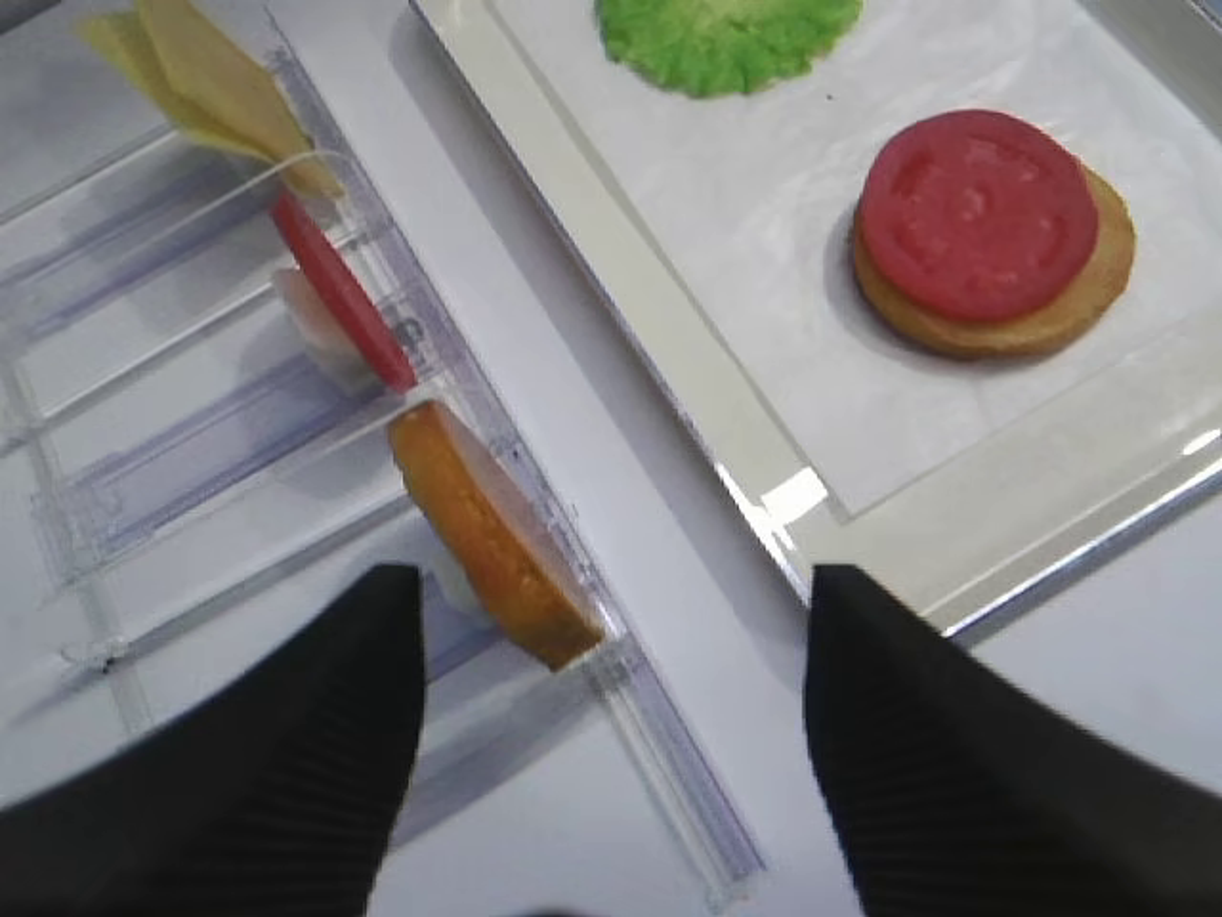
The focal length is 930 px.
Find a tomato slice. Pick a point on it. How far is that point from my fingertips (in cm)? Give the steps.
Where the fingertips would meet: pixel (621, 630), depth ≈ 12.1 cm
Tomato slice: pixel (978, 205), depth ≈ 34.3 cm
Forward = object depth - fingertip depth = 34.3 - 12.1 = 22.2 cm
Right of the fingertips ≈ 13.2 cm
Down from the fingertips ≈ -10.4 cm
Total distance = √(forward² + right² + down²) = √(22.2² + 13.2² + (-10.4)²) = 27.8 cm
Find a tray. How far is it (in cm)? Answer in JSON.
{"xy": [1104, 457], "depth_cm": 33.2}
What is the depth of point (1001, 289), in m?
0.332
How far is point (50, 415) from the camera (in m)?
0.397
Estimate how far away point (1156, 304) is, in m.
0.347
